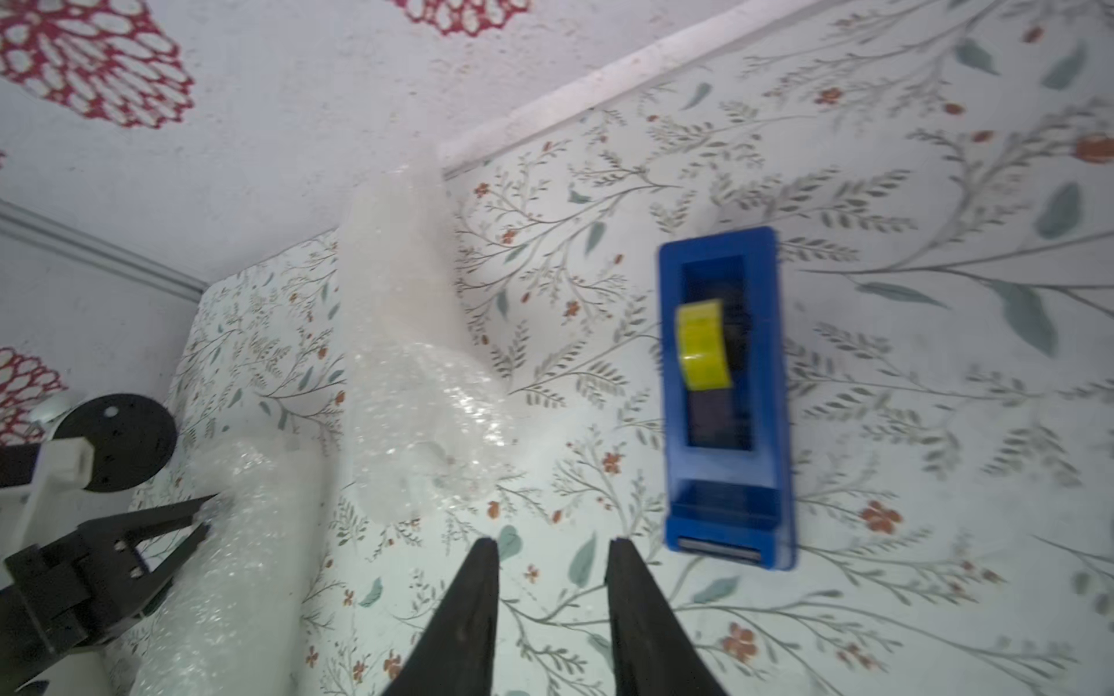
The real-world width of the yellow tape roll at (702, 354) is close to 2.0 cm.
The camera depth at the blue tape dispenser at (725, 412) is 18.6 cm.
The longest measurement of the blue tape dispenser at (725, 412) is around 14.1 cm.
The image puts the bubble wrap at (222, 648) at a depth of 27.7 cm.
